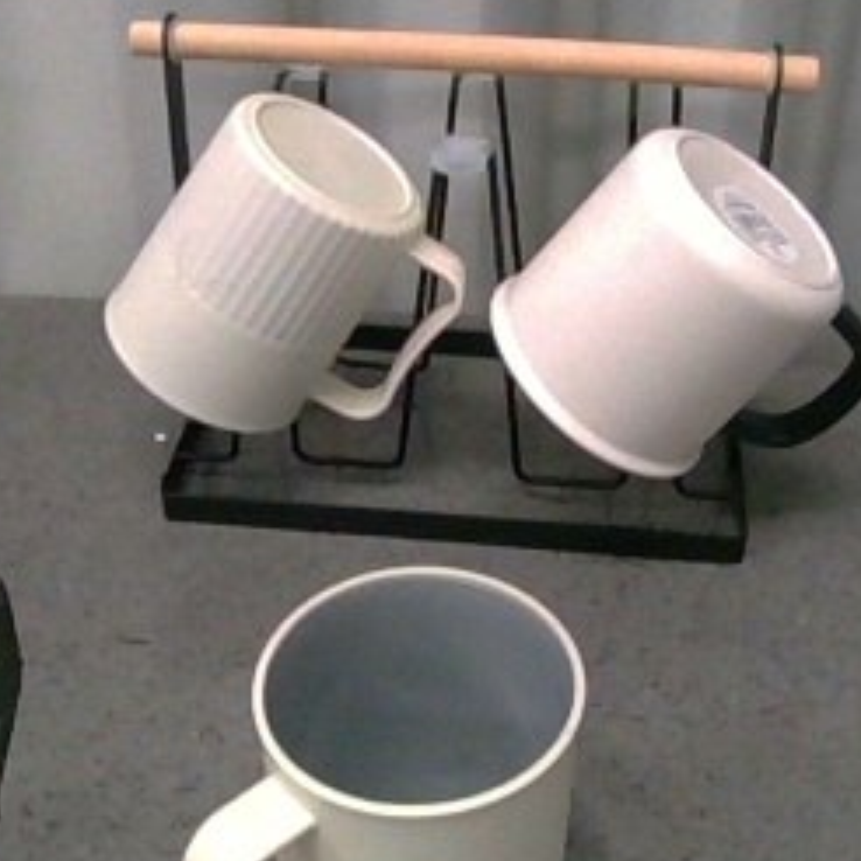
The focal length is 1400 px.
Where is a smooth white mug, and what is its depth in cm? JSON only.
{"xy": [684, 281], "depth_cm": 43.6}
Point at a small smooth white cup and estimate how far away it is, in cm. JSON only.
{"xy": [421, 694], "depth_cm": 40.1}
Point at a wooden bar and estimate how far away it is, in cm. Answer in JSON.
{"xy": [204, 40], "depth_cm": 51.4}
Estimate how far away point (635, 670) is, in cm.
48.0
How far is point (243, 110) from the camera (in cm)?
46.8
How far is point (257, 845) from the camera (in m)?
0.316
